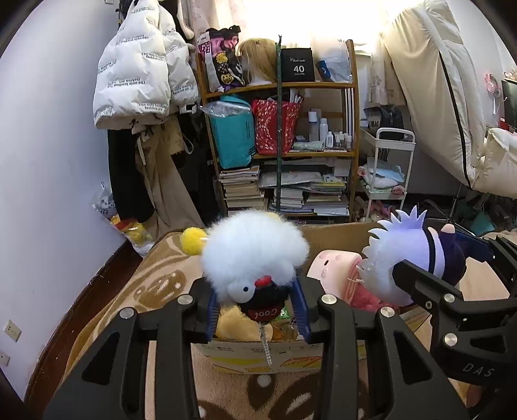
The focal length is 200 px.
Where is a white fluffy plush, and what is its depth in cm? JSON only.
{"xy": [250, 245], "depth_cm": 8.4}
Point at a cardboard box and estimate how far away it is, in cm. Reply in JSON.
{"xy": [228, 356], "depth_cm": 13.9}
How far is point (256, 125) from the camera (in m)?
0.832
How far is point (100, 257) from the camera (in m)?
0.840
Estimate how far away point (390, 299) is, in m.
0.105
